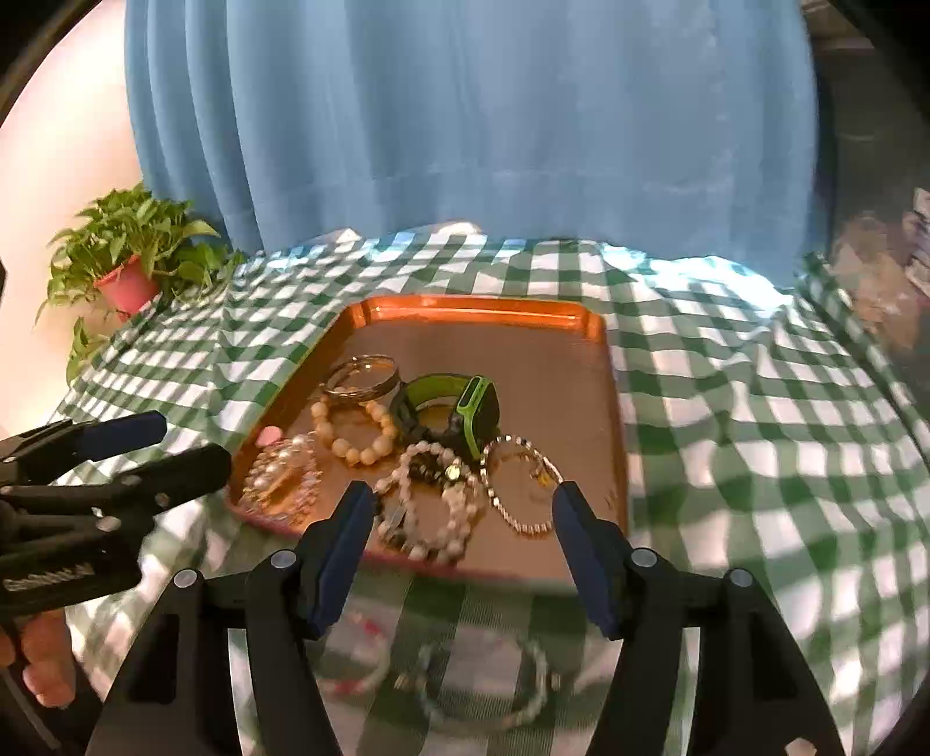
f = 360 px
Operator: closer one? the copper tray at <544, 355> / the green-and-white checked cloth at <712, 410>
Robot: It looks like the green-and-white checked cloth is nearer.
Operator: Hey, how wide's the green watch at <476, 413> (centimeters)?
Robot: The green watch at <476, 413>: about 6.6 cm.
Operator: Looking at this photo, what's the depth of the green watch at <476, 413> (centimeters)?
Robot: About 19.3 cm.
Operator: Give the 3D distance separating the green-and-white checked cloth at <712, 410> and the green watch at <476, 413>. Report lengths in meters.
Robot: That's roughly 0.167 m.
